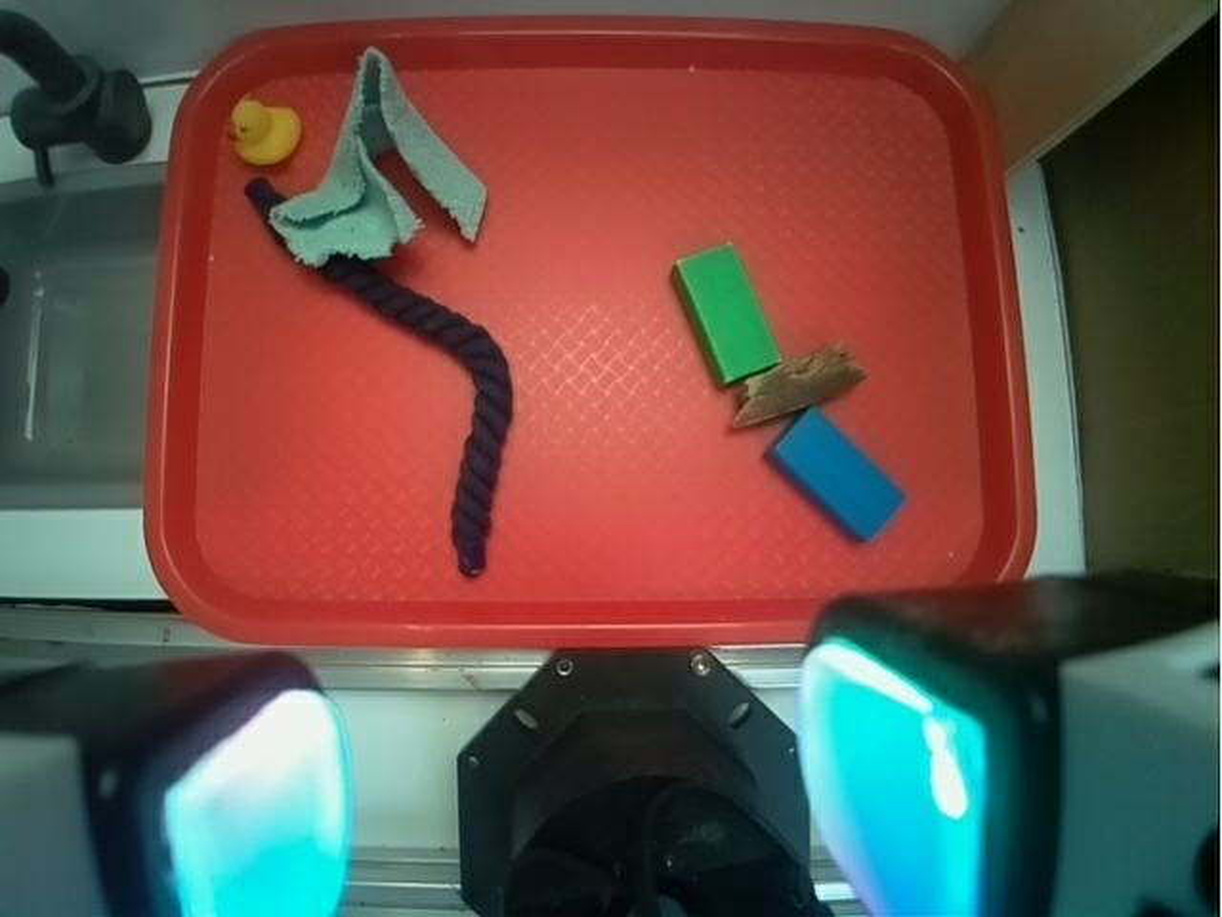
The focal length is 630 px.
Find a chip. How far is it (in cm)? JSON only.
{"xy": [795, 386], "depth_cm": 28.4}
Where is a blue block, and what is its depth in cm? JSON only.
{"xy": [835, 474], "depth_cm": 28.3}
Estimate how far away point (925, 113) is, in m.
0.310
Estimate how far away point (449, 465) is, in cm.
29.5
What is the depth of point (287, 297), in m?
0.299
